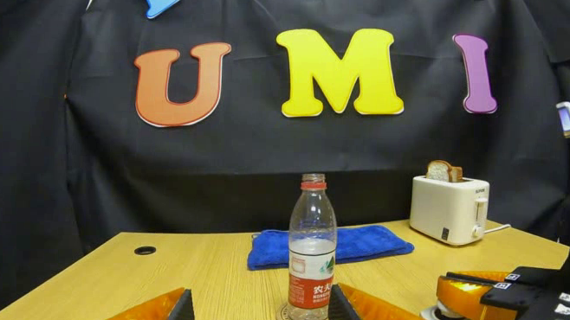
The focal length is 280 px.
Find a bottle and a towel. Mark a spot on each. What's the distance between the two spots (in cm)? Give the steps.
Bottle: pixel (314, 214), depth ~ 29.5 cm
Towel: pixel (364, 243), depth ~ 52.4 cm
Difference across the image ~ 18.4 cm
Depth difference = 52.4 - 29.5 = 22.9 cm
Straight-line distance = sqrt(difference across the image**2 + depth difference**2) = sqrt(18.4**2 + 22.9**2) = 29.4 cm
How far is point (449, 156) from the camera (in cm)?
67.8
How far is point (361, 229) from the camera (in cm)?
60.4
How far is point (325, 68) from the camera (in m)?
0.675
